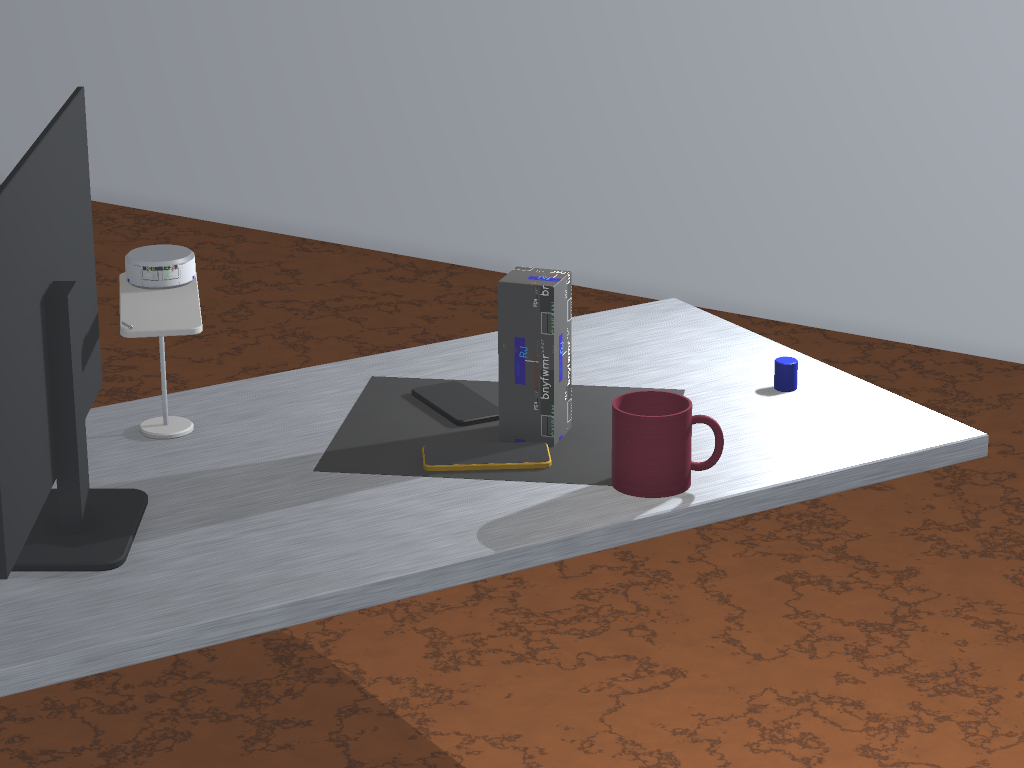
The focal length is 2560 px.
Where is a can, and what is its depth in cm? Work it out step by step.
Pixel: (160, 267)
Edges: (125, 269), (194, 264)
Size in the image = √((194 − 125)² + (269 − 264)²) = 69 px
True size ≈ 8.3 cm
Distance from the camera = focal length × true size / size in the image = 2560 × 8.3 / 69 = 307.9 cm
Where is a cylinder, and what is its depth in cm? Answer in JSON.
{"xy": [785, 374], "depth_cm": 322.8}
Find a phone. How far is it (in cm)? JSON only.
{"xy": [457, 403], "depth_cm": 317.8}
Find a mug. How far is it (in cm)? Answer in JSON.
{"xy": [656, 443], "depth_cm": 287.2}
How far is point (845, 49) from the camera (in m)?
5.711
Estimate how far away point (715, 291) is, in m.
6.071
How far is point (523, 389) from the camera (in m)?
3.042
